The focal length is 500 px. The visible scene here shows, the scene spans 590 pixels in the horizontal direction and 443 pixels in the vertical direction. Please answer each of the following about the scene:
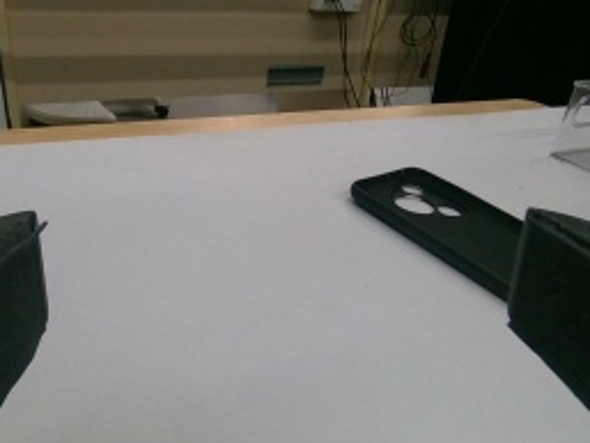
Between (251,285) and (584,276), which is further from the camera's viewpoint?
(251,285)

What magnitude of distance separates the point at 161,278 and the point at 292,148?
0.228m

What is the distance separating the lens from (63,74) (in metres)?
1.325

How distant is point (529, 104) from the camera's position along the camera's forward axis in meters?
0.755

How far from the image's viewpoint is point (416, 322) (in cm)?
27.2

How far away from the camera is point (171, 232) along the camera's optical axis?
0.310 metres

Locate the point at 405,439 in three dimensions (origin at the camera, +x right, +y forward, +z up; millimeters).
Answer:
(42, 207, -85)

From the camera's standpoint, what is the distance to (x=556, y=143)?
1.713ft

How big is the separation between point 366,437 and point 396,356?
2.00 inches

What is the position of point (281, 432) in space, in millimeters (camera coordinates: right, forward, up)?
(-6, 199, -83)

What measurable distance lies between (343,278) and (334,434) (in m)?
0.107

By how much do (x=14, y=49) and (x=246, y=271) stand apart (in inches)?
50.73

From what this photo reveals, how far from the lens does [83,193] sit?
335 mm

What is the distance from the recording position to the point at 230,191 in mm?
372

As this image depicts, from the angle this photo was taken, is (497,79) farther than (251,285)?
Yes

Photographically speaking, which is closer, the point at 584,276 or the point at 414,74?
the point at 584,276

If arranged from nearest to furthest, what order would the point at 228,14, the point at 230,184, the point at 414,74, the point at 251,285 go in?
1. the point at 251,285
2. the point at 230,184
3. the point at 228,14
4. the point at 414,74

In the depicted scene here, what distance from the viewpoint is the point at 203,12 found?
4.658ft

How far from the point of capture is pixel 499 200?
41.9 centimetres

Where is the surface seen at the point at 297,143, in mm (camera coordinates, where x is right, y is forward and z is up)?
(1, 475, 74)

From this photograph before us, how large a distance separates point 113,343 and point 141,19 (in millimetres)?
1338

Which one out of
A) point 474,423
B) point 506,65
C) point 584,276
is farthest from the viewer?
point 506,65

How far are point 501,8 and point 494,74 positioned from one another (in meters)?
0.191
